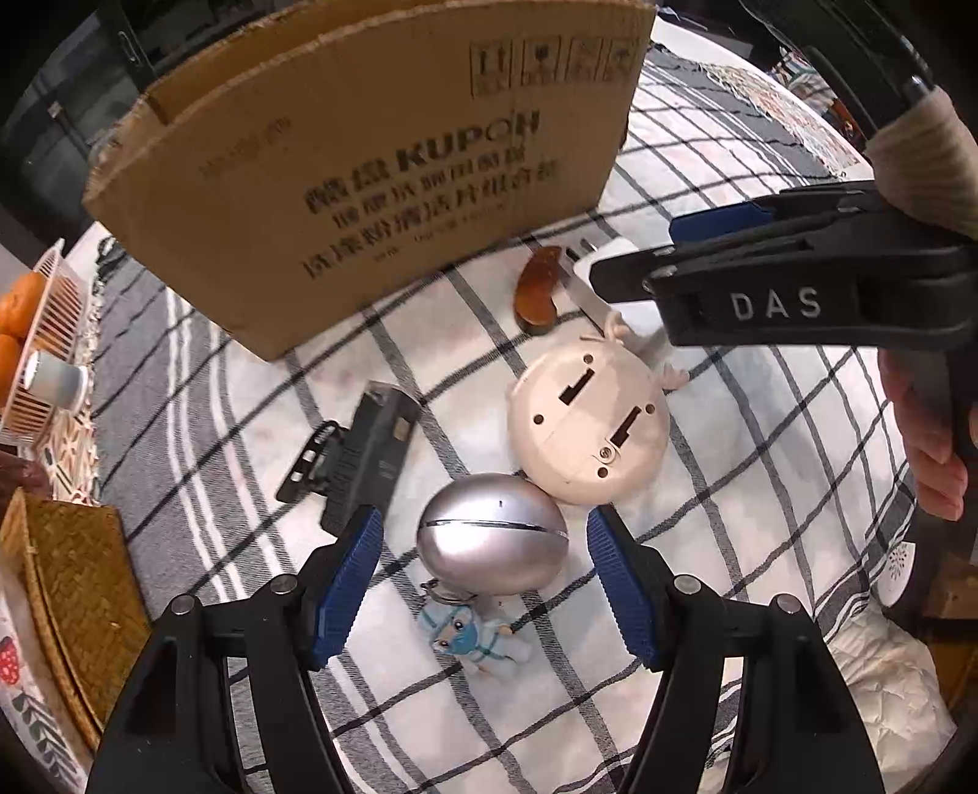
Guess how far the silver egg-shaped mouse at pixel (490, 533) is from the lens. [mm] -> 139 mm
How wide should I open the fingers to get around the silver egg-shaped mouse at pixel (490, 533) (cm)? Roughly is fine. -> 6 cm
